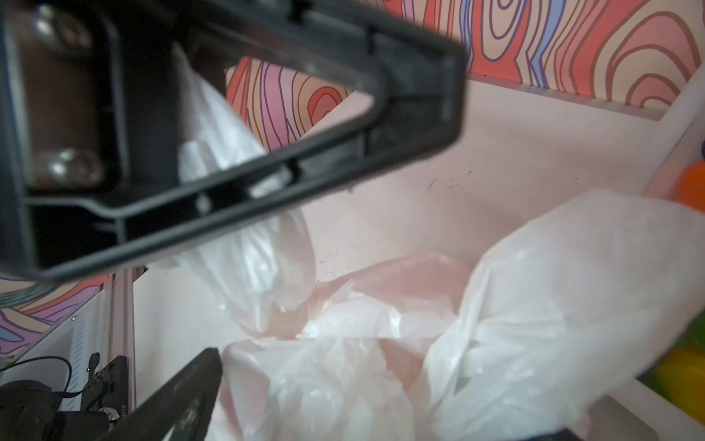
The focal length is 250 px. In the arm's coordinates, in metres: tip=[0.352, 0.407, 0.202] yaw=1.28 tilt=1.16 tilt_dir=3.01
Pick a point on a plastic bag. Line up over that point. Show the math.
Plastic bag: pixel (508, 366)
Going straight down, the gripper lands at: (403, 399)
Error right in the picture ≈ 0.057 m
Error up in the picture ≈ -0.006 m (as if seen from straight overhead; perspective puts the point's pixel above the landing spot)
Picture right, in the arm's axes = (cos(yaw), sin(yaw)) = (cos(1.28), sin(1.28)) = (0.287, 0.958)
Picture up, in the arm's axes = (-sin(yaw), cos(yaw)) = (-0.958, 0.287)
Move = error right × picture right + error up × picture up = 0.057 × (0.287, 0.958) + (-0.006) × (-0.958, 0.287) = (0.022, 0.053) m
Goal = tip + move = (0.352, 0.407) + (0.022, 0.053) = (0.374, 0.460) m
Length of the move = √(0.022² + 0.053²) = 0.057 m
Lined up before moving (within 0.02 m)? 0.057 ≥ 0.02, so no
